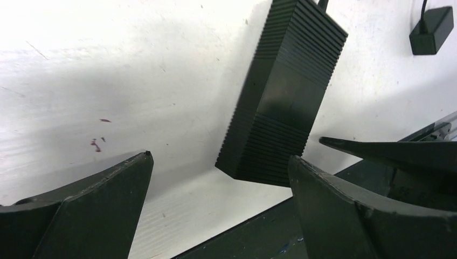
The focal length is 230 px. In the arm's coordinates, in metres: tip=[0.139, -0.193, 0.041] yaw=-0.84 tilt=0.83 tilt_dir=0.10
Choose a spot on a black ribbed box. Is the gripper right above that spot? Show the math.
Black ribbed box: at (302, 40)
Where the gripper would land: (197, 145)
Gap right in the picture: about 0.071 m
Gap up in the picture: about 0.076 m
Picture right, in the arm's axes = (cos(yaw), sin(yaw)) = (cos(-0.84), sin(-0.84)) = (0.667, -0.745)
Picture up, in the arm's axes = (-sin(yaw), cos(yaw)) = (0.745, 0.667)
Move = gap right * picture right + gap up * picture up = 0.071 * (0.667, -0.745) + 0.076 * (0.745, 0.667) = (0.104, -0.002) m
Target = tip + move = (0.139, -0.193) + (0.104, -0.002) = (0.243, -0.195) m
Distance to move = sqrt(0.104^2 + (-0.002)^2) = 0.104 m
Lined up (within 0.02 m)? 0.104 >= 0.02, so no
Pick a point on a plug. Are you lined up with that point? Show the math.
Plug: at (432, 29)
Where the gripper would land: (197, 145)
Gap right in the picture: about 0.302 m
Gap up in the picture: about 0.105 m
Picture right, in the arm's axes = (cos(yaw), sin(yaw)) = (cos(-0.84), sin(-0.84)) = (0.667, -0.745)
Picture up, in the arm's axes = (-sin(yaw), cos(yaw)) = (0.745, 0.667)
Move = gap right * picture right + gap up * picture up = 0.302 * (0.667, -0.745) + 0.105 * (0.745, 0.667) = (0.280, -0.155) m
Target = tip + move = (0.139, -0.193) + (0.280, -0.155) = (0.419, -0.348) m
Distance to move = sqrt(0.280^2 + (-0.155)^2) = 0.320 m
Lined up (within 0.02 m)? 0.320 >= 0.02, so no
